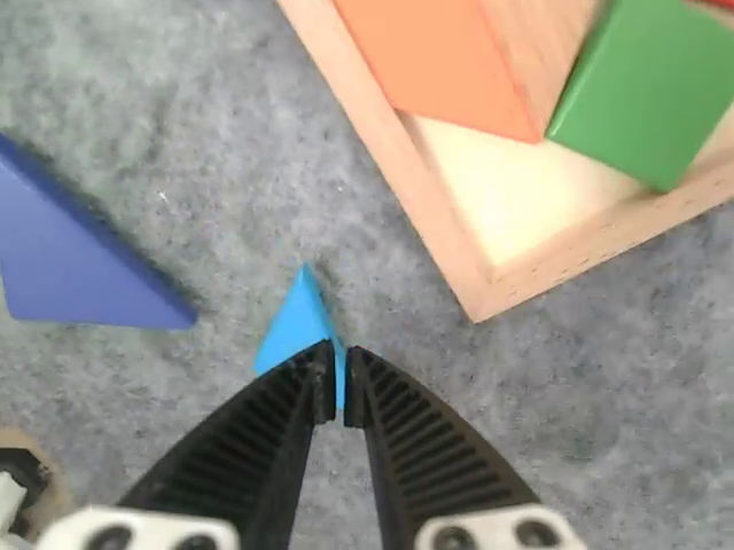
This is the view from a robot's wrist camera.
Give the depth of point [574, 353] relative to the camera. about 16.2 cm
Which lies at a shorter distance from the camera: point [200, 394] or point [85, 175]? point [85, 175]
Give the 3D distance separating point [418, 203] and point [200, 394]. about 8.9 cm
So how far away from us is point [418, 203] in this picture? about 13.4 cm
